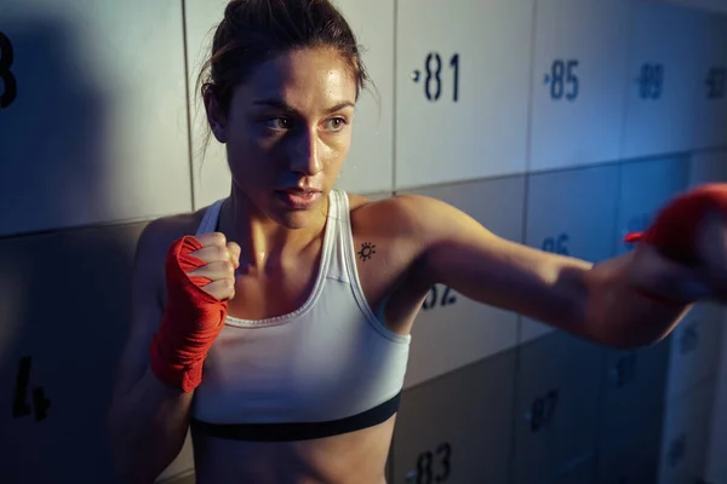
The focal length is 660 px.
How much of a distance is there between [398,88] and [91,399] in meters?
0.77

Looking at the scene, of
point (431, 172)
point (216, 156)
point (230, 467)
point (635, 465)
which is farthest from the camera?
point (635, 465)

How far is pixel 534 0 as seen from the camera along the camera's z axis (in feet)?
4.92

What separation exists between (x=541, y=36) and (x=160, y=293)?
3.58 feet

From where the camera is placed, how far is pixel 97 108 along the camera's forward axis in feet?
3.01

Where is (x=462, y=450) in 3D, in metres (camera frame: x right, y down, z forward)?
(0.24, 0.50, 1.57)

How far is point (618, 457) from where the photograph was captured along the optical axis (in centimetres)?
208

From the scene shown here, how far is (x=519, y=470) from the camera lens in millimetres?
1721

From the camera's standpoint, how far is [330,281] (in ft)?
2.83

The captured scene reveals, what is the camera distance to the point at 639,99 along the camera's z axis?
1.86 metres

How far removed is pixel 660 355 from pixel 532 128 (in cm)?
105

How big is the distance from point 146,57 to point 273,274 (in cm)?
37

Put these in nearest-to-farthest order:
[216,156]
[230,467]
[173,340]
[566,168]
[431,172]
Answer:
[173,340] < [230,467] < [216,156] < [431,172] < [566,168]

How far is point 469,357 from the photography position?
1549mm

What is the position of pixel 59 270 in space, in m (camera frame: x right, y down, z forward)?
(-0.43, 0.04, 0.93)

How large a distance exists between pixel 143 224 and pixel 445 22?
729 mm

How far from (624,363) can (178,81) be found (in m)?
1.63

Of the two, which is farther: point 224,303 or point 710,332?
point 710,332

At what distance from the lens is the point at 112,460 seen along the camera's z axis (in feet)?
3.35

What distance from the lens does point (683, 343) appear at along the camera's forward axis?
226 cm

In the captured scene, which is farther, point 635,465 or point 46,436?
point 635,465

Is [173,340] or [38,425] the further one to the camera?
[38,425]

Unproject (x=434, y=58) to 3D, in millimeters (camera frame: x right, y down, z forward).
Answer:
(142, -367, 1320)
